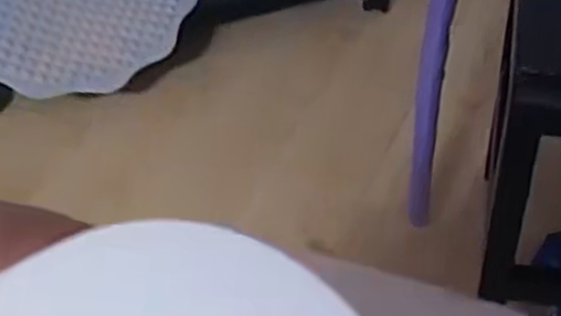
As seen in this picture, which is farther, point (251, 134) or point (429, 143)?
point (251, 134)

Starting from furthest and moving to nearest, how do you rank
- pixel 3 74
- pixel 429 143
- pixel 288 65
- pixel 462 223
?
pixel 288 65 > pixel 3 74 > pixel 462 223 > pixel 429 143

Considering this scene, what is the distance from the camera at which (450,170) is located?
1231 mm

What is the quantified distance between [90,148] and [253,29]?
1.352 feet

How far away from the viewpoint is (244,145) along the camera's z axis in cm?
127.2

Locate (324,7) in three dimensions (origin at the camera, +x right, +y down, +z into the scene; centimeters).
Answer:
(8.6, -29.0, 157.7)

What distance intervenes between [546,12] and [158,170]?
63.6 cm

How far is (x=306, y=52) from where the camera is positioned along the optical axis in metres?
1.46

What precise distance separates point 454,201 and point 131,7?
60.4cm

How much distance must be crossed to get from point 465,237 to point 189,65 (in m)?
0.57

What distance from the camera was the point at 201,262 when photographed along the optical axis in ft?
0.33

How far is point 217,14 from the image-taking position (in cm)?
147.8

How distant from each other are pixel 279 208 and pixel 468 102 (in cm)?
33.4

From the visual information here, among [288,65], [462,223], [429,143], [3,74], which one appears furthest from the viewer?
[288,65]

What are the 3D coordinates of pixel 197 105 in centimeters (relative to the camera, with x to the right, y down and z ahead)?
(-12.9, -8.3, 132.7)

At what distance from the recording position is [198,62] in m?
1.41

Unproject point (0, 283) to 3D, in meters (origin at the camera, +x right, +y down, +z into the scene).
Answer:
(-0.036, 0.017, 0.112)

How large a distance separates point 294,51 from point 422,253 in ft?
1.74

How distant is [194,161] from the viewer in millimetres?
1240

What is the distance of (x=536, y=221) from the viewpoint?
1.31 metres

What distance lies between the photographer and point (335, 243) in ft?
3.65

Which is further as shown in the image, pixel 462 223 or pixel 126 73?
pixel 126 73

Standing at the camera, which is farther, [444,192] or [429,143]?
[444,192]
